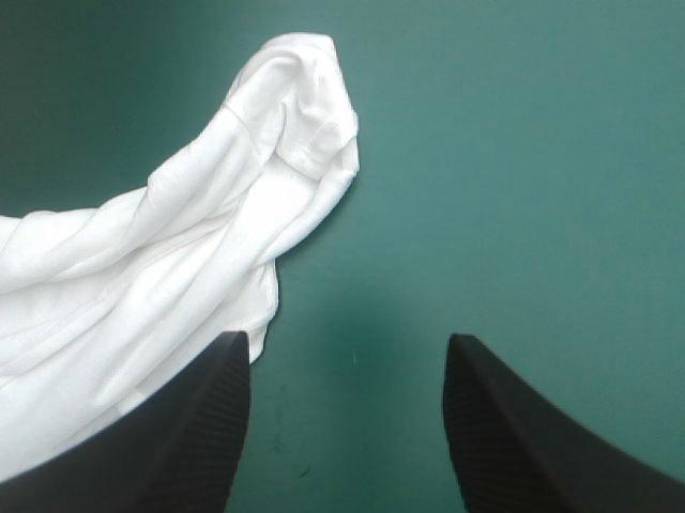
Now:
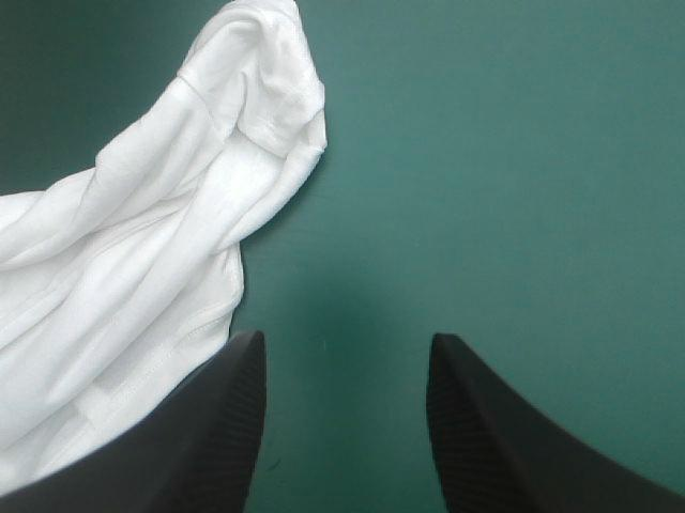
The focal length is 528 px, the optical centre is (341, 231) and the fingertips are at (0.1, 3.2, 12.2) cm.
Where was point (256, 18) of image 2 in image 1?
[296, 55]
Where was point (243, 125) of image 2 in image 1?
[281, 150]
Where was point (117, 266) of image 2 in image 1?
[162, 279]
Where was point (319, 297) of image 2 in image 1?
[349, 312]
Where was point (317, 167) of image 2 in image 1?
[350, 188]
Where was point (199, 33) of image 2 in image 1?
[243, 67]
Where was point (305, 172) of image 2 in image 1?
[338, 194]
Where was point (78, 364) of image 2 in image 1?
[123, 370]
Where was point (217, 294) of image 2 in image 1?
[254, 308]
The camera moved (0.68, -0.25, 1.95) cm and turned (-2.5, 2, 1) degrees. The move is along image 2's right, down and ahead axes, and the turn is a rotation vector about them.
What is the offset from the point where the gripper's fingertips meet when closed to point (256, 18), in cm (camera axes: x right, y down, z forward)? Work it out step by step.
Same point in image 1: (296, 55)
Lens distortion: small
Without the rotation = (296, 55) rotated by (2.5, -2, -1) degrees = (273, 29)
Parallax in x = 273 - 256 = 17 px
Pixels from centre = 273 - 341 = -68 px
Depth = (focal length × move right - pixels from centre × move ahead) / parallax = (528 × 0.68 - (-68) × 1.95) / 17 = (359.04 - (-132.6)) / 17 = 491.64 / 17 = 28.9 cm
Right of the camera = (x - centre x) × depth / focal length = (256 - 341) × 28.9 / 528 = -4.7 cm
Down from the camera = (y - centre y) × depth / focal length = (18 - 231) × 28.9 / 528 = -11.7 cm
From the fingertips = (right, down, depth) - fingertips = (-4.7, -11.7, 28.9) - (0.1, 3.2, 12.2) = (-4.8, -14.9, 16.7) cm
Between the fingers? no
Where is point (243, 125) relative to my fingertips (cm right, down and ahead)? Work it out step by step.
Same point in image 1: (281, 150)
Lens distortion: small
Without the rotation = (281, 150) rotated by (2.5, -2, -1) degrees = (260, 127)
Parallax in x = 260 - 243 = 17 px
Pixels from centre = 260 - 341 = -81 px
Depth = (focal length × move right - pixels from centre × move ahead) / parallax = (528 × 0.68 - (-81) × 1.95) / 17 = (359.04 - (-157.95)) / 17 = 516.99 / 17 = 30.4 cm
Right of the camera = (x - centre x) × depth / focal length = (243 - 341) × 30.4 / 528 = -5.6 cm
Down from the camera = (y - centre y) × depth / focal length = (125 - 231) × 30.4 / 528 = -6.1 cm
From the fingertips = (right, down, depth) - fingertips = (-5.6, -6.1, 30.4) - (0.1, 3.2, 12.2) = (-5.7, -9.3, 18.2) cm
Between the fingers? no
